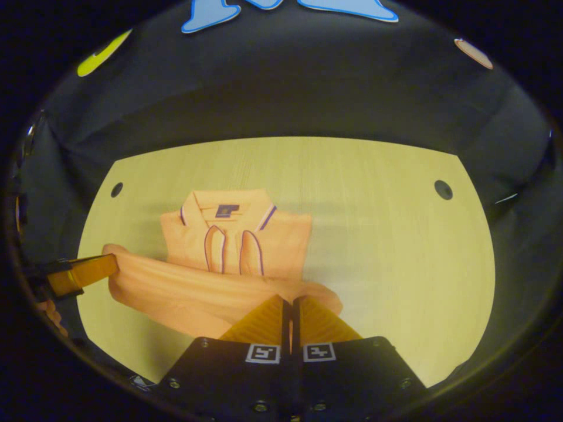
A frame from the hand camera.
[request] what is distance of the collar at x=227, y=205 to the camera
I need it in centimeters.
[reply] around 35.8 cm
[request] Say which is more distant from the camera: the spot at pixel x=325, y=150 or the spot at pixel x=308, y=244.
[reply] the spot at pixel x=325, y=150
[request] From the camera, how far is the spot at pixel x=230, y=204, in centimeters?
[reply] around 35.8 cm
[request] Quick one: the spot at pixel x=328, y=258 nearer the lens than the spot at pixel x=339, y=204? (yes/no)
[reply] yes
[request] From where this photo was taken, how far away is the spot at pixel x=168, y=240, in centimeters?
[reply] around 31.8 cm
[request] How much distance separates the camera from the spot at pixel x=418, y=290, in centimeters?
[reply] around 24.0 cm
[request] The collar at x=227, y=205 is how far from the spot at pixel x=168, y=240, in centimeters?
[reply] around 14.4 cm
